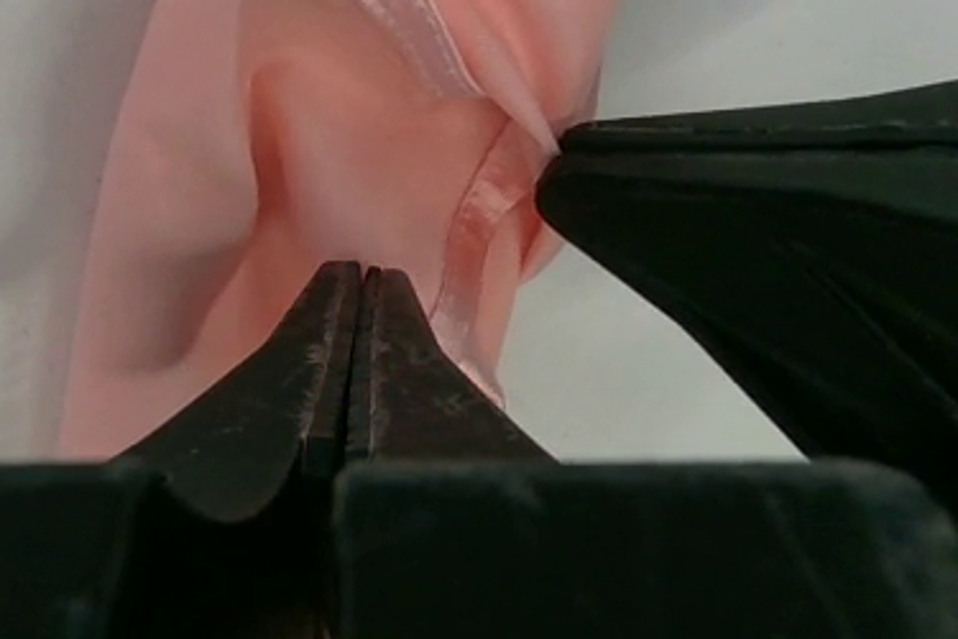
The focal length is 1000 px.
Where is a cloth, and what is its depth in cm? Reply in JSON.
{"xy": [381, 16], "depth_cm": 14.1}
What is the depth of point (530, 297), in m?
0.223
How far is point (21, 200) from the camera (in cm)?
15.1
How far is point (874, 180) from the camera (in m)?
0.121
